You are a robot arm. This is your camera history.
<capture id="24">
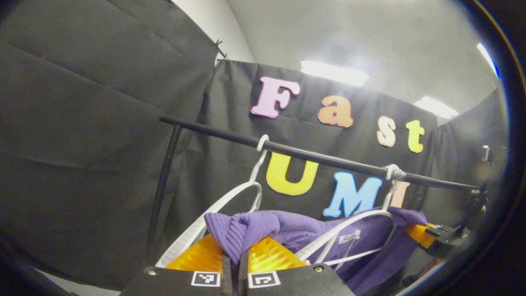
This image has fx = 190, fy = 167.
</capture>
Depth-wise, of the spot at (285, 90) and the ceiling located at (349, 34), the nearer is the spot at (285, 90).
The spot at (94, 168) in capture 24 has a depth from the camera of 2 feet.
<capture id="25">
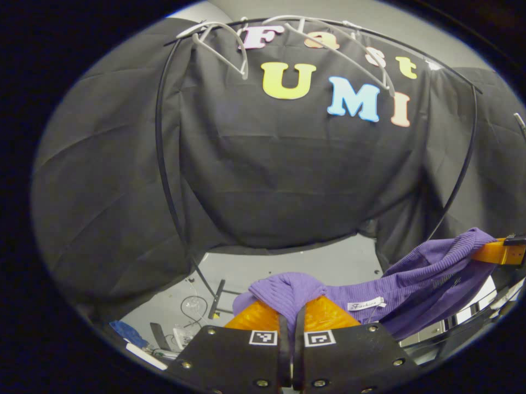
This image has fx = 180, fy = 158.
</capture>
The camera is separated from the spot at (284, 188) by 4 feet.
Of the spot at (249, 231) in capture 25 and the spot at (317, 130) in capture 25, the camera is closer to the spot at (317, 130) in capture 25.
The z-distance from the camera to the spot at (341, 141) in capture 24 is 4 feet.
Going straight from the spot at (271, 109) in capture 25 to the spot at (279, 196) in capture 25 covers 2 feet.
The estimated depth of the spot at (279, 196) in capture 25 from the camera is 4 feet.
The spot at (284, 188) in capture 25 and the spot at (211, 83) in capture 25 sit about 3 feet from each other.
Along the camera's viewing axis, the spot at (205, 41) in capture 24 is 4 feet out.
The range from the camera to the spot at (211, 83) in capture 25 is 3 feet.
